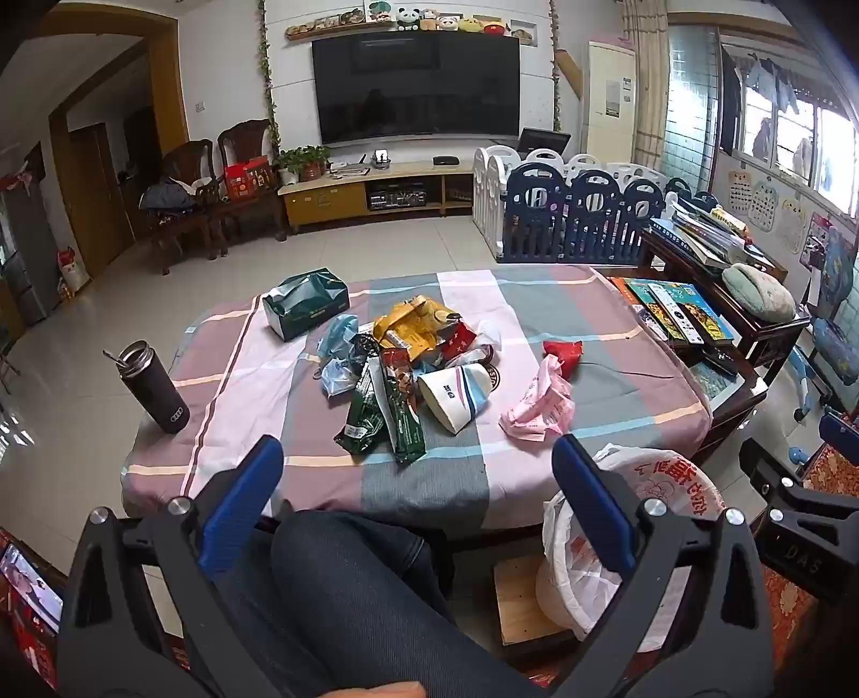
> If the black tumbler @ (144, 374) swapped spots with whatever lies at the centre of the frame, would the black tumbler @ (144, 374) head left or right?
Right
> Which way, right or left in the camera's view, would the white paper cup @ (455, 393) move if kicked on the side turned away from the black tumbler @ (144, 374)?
Left
